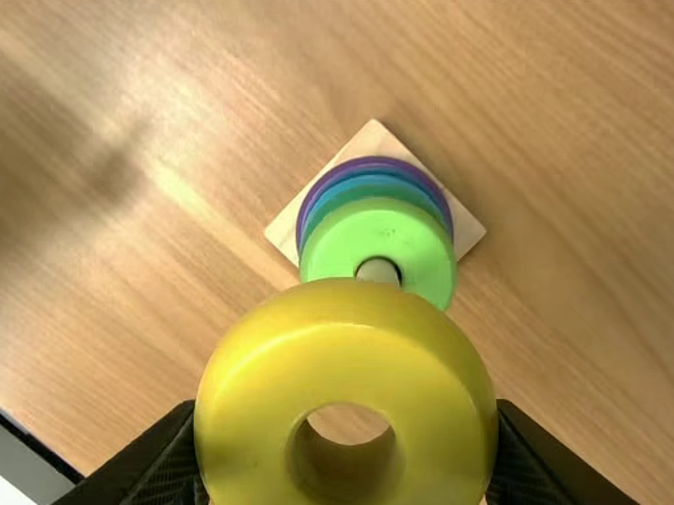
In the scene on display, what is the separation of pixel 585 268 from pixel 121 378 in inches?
10.98

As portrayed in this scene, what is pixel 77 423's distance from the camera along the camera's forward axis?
32.0 centimetres

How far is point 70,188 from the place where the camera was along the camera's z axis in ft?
0.955

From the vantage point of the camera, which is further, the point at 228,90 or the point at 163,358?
the point at 163,358

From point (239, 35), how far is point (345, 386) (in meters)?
0.244

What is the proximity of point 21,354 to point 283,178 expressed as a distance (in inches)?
7.58

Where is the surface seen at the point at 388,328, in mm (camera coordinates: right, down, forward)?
(7, 11, 73)

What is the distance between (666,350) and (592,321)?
48 mm

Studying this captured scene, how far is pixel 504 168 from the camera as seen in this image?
278 mm

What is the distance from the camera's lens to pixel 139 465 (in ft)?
0.228

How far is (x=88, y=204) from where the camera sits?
29.2cm

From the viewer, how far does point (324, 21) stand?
0.267 m

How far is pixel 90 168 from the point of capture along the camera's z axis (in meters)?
0.288

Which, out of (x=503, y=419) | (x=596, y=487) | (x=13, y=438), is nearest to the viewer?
(x=596, y=487)

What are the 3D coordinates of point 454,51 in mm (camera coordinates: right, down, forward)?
(62, -106, 267)

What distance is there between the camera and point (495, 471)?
3.50 inches

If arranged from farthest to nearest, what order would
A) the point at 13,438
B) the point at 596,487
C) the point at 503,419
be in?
the point at 13,438 → the point at 503,419 → the point at 596,487

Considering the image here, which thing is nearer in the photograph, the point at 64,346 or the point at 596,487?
the point at 596,487

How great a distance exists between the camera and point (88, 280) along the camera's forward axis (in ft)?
0.988

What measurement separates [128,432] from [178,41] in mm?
233

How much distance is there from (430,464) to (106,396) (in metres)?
0.290

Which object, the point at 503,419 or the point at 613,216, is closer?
the point at 503,419

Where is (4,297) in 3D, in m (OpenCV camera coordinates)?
(-0.197, 0.027, 0.306)
